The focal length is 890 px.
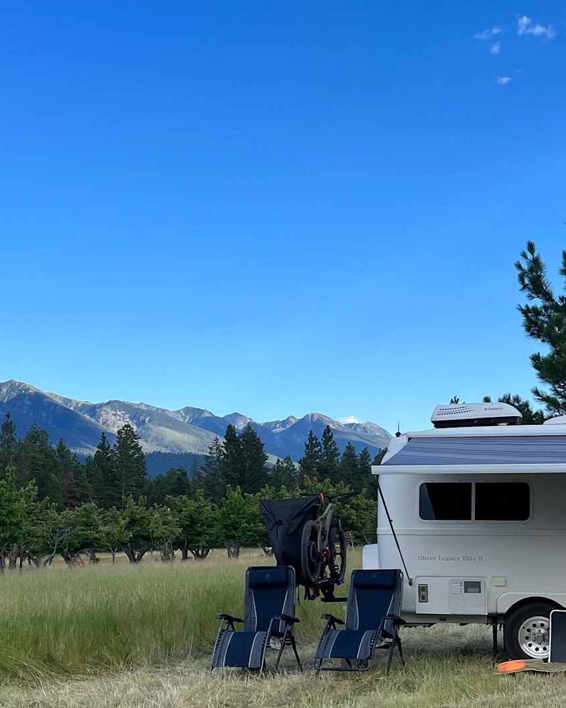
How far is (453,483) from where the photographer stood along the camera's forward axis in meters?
8.90

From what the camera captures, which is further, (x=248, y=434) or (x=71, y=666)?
(x=248, y=434)

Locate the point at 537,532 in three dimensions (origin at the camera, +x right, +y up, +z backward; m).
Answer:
(2.47, -1.74, -8.65)

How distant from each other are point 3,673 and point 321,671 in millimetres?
2810

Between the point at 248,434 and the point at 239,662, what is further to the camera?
the point at 248,434

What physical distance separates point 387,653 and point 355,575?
3.78ft

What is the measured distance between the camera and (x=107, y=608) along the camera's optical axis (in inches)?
386

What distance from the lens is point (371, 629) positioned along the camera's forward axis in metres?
8.43

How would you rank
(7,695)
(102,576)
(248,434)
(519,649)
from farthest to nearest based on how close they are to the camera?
(248,434) → (102,576) → (519,649) → (7,695)

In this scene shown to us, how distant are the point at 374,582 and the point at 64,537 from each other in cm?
3013

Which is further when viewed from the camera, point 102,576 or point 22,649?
point 102,576

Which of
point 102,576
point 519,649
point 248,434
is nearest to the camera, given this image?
point 519,649

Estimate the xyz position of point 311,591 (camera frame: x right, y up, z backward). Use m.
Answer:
(0.30, -2.55, -9.56)

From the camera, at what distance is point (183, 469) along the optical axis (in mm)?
79095

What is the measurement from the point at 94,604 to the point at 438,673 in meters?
4.15

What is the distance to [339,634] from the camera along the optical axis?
8.28 meters

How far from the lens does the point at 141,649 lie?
8930 mm

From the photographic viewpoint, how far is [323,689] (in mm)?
7441

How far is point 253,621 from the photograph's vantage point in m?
8.84

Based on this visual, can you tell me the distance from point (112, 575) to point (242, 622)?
780 centimetres

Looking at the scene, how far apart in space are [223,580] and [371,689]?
6.34 m

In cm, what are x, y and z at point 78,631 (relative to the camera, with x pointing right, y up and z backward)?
(-201, -272, -876)

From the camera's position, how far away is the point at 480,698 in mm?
6636
